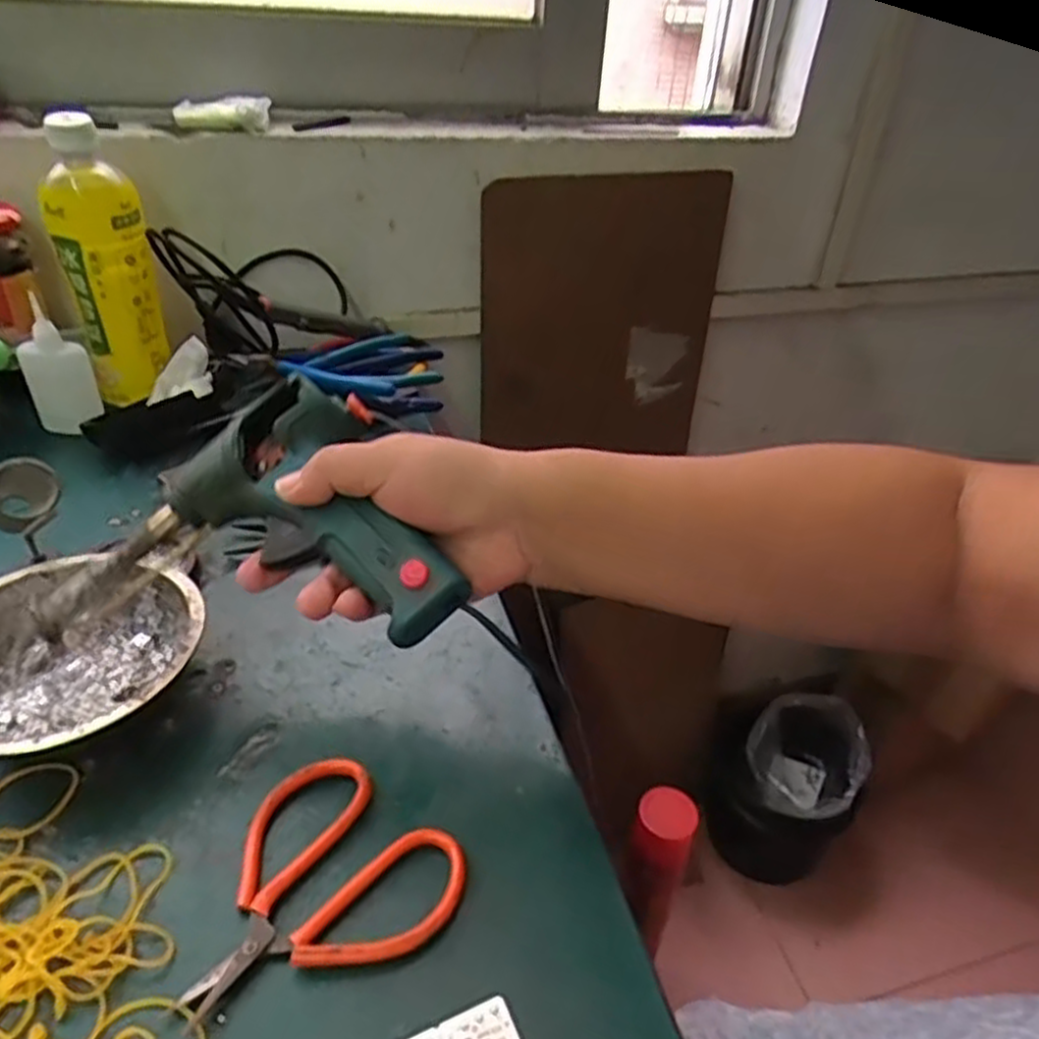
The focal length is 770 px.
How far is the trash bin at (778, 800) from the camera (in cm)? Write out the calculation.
Edges: (791, 692), (790, 883)
Actual size across the view ≈ 26.0 cm
Apparent size = √((791 - 790)² + (883 - 692)²) = 191 px
Distance from the camera = focal length × actual size / apparent size = 770 × 26.0 / 191 = 104.8 cm
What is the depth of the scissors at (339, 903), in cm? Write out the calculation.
Edges: (182, 996), (462, 899)
Actual size across the view ≈ 12.4 cm
Apparent size = √((462 - 182)² + (996 - 899)²) = 296 px
Distance from the camera = focal length × actual size / apparent size = 770 × 12.4 / 296 = 32.3 cm
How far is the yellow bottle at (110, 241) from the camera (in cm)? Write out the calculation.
Edges: (55, 111), (149, 396)
Actual size across the view ≈ 21.6 cm
Apparent size = √((149 - 55)² + (396 - 111)²) = 300 px
Distance from the camera = focal length × actual size / apparent size = 770 × 21.6 / 300 = 55.4 cm
